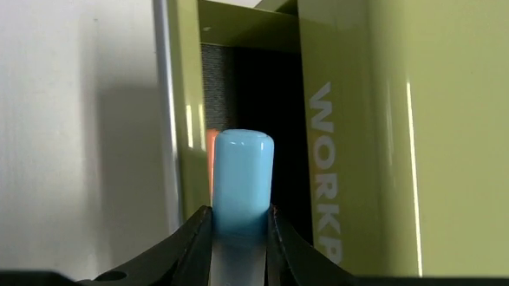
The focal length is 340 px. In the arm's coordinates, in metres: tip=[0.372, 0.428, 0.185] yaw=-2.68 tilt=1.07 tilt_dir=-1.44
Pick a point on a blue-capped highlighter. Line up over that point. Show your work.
Blue-capped highlighter: pixel (242, 172)
Going straight down, the gripper lands at: (239, 214)
Gap right in the picture ~ -0.010 m
Gap up in the picture ~ 0.017 m
Picture right, in the arm's axes = (cos(yaw), sin(yaw)) = (cos(-2.68), sin(-2.68)) = (-0.895, -0.445)
Picture up, in the arm's axes = (-sin(yaw), cos(yaw)) = (0.445, -0.895)
Move = gap right * picture right + gap up * picture up = -0.010 * (-0.895, -0.445) + 0.017 * (0.445, -0.895) = (0.017, -0.011) m
Goal = tip + move = (0.372, 0.428) + (0.017, -0.011) = (0.389, 0.417) m
Length of the move = sqrt(0.017**2 + (-0.011)**2) = 0.02025 m
Lined up before the move (within 0.02 m)? 0.02025 >= 0.02, so no
